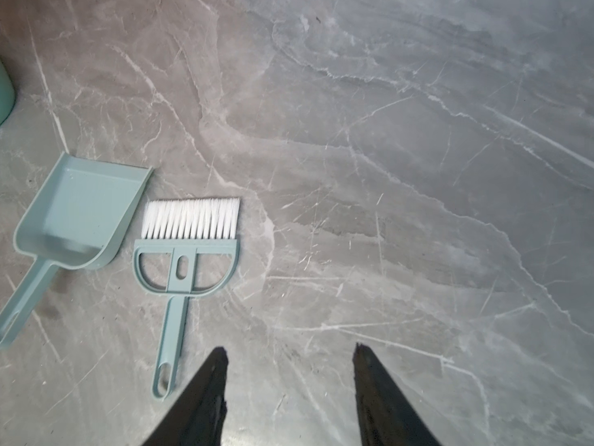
Question: Along the approach direction, how far must the gripper still advance to reach the light blue brush?
a. 0.172 m
b. 0.517 m
c. 0.298 m
d. 0.099 m
Answer: a

Question: Range to the dustpan at pixel [71, 229]?
a. 1.086 m
b. 0.462 m
c. 0.708 m
d. 0.301 m
Answer: d

Question: In which lateral direction, left or right, does the light blue brush sit relative to the gripper?
a. right
b. left
Answer: b

Question: lateral delta fingertips to the dustpan at pixel [71, 229]
a. 0.239 m to the left
b. 0.239 m to the right
Answer: a

